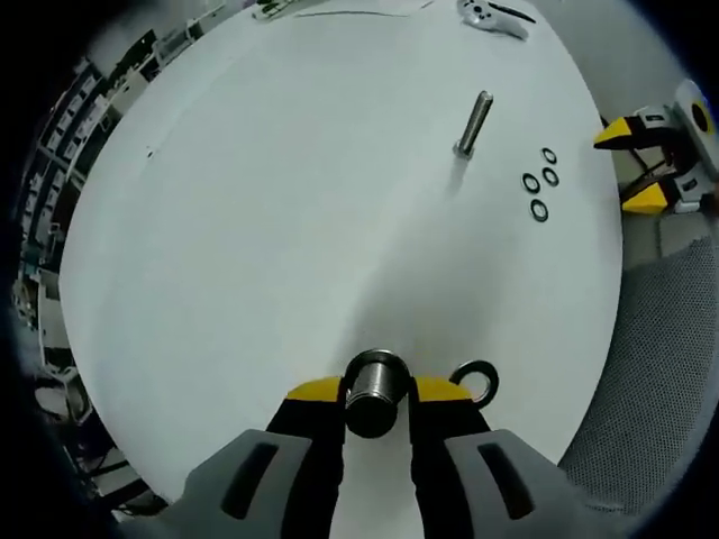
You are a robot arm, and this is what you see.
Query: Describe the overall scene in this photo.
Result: A gripper with yellow-tipped fingers holds a metal cylindrical part above a white table. Several rings and an upright bolt sit on the table, and another yellow-tipped gripper is visible at the right. Shelves and other furniture appear in the background on the left.
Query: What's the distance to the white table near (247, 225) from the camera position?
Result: Estimated at 16.1 centimeters.
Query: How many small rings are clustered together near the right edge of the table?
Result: There are four small rings clustered there.
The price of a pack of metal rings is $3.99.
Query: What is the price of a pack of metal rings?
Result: $3.99
